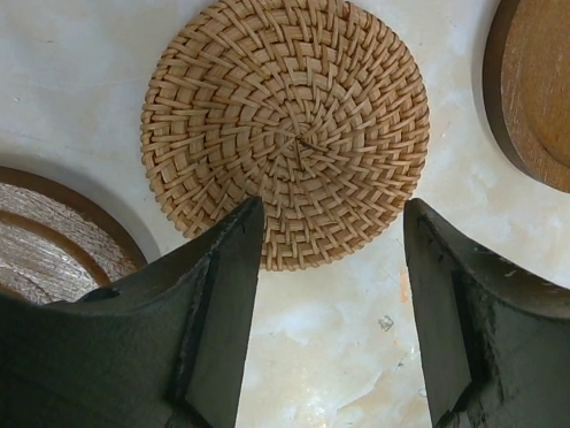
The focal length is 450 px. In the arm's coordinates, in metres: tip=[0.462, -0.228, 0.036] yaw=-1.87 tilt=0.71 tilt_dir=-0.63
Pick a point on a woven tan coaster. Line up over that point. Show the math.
Woven tan coaster: at (285, 97)
Going straight down, the gripper lands at: (326, 200)
Error right in the image ≈ -0.014 m
Error up in the image ≈ 0.038 m
Image right, in the arm's axes = (cos(yaw), sin(yaw)) = (cos(-1.87), sin(-1.87)) = (-0.295, -0.956)
Image up, in the arm's axes = (-sin(yaw), cos(yaw)) = (0.956, -0.295)
Move = error right × image right + error up × image up = -0.014 × (-0.295, -0.956) + 0.038 × (0.956, -0.295) = (0.040, 0.002) m
Goal = tip + move = (0.462, -0.228) + (0.040, 0.002) = (0.502, -0.226) m
Distance to move = √(0.040² + 0.002²) = 0.040 m
Lined up before moving (within 0.02 m)? 0.040 ≥ 0.02, so no
